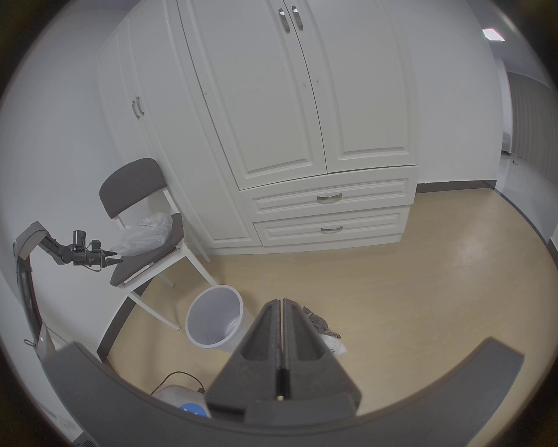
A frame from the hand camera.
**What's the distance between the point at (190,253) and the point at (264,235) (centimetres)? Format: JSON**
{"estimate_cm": 40.5}

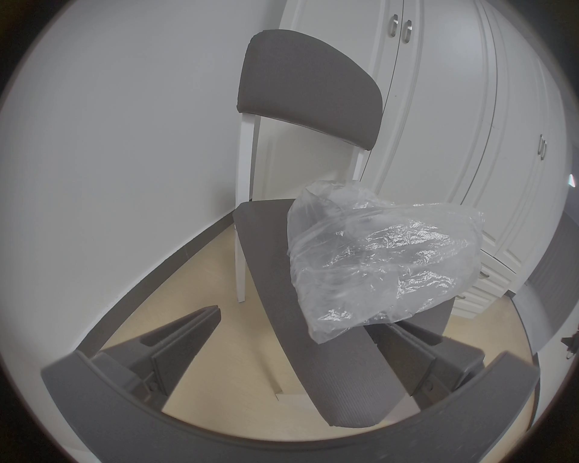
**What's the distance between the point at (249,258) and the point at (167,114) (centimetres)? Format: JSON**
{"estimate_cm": 55.5}

